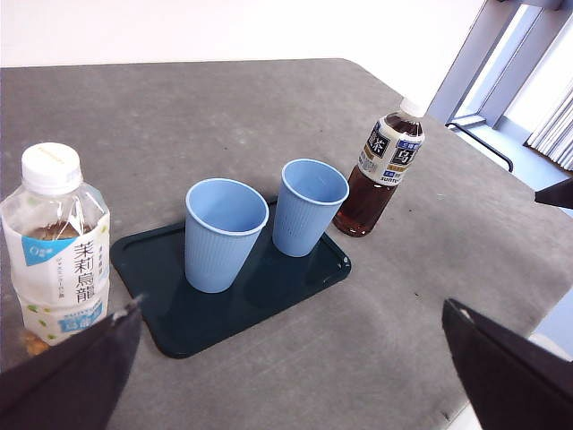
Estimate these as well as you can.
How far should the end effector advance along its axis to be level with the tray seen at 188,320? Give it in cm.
25.1 centimetres
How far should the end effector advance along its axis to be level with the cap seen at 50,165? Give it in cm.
12.6 centimetres
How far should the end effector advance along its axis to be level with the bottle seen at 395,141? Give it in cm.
39.3 centimetres
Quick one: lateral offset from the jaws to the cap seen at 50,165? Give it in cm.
14.1 centimetres left
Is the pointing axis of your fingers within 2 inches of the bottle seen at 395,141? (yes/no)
No
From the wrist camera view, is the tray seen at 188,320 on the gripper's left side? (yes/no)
Yes
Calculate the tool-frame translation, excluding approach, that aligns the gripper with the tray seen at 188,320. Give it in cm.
10.9 centimetres left; 17.7 centimetres down
